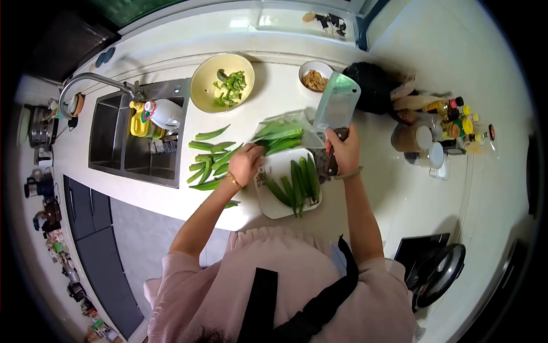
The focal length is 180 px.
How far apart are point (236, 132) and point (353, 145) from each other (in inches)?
14.32

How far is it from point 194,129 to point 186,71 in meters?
0.244

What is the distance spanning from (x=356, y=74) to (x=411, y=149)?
307 mm

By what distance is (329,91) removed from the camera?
36.2cm

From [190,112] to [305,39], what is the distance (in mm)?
447

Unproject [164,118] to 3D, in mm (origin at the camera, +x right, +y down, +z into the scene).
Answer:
(-397, -202, 538)

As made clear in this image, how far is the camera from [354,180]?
1.083ft

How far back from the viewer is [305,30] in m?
0.364

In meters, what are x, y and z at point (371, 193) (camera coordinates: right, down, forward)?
(0.343, 0.071, 0.538)

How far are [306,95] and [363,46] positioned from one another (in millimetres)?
254

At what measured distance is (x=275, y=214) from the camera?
0.520m

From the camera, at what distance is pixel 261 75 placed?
526 millimetres

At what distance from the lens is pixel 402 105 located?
43.1 cm

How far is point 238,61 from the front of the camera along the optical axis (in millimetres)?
512

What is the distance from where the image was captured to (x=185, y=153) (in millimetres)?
564

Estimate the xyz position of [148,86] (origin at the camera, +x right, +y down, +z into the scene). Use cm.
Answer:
(-54.2, -37.7, 55.7)

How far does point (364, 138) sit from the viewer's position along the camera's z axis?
0.521 metres

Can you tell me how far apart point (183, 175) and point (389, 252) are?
0.875 metres
